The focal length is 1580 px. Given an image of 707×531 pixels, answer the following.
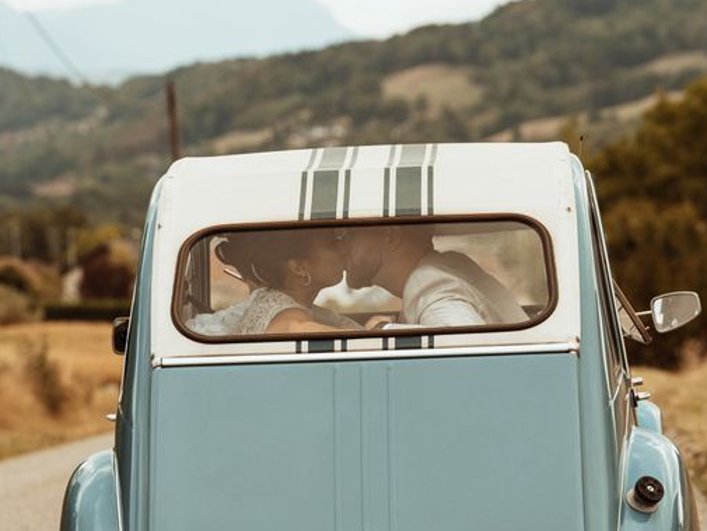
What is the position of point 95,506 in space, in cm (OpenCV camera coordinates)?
(-88, 82, 539)

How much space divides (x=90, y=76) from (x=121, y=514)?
49.4 meters

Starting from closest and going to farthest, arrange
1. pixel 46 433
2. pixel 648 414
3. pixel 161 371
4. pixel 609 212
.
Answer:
pixel 161 371
pixel 648 414
pixel 46 433
pixel 609 212

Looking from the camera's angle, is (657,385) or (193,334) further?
(657,385)

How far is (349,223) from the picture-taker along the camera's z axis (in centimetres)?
551

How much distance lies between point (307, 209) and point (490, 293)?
71 centimetres

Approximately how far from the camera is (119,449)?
533 centimetres

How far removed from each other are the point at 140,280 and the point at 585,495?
5.79ft

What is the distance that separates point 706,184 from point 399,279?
50.9 m

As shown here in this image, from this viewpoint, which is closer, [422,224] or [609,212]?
[422,224]

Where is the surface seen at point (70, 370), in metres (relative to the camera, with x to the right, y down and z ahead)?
(-5.20, 1.93, 29.12)

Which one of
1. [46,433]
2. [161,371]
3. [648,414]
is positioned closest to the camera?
[161,371]

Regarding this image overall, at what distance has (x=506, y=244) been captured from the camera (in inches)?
220

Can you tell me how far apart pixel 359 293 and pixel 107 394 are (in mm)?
25417

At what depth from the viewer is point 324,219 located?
552 centimetres

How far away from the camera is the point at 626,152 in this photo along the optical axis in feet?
188

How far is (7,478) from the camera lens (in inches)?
596

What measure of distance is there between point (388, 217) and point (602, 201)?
50330mm

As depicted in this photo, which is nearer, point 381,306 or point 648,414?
point 381,306

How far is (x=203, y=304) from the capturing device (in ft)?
19.3

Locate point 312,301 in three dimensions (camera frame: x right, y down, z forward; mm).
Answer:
(-146, 131, 5675)

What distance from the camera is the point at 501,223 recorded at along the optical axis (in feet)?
18.2

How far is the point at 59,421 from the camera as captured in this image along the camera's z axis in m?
26.3
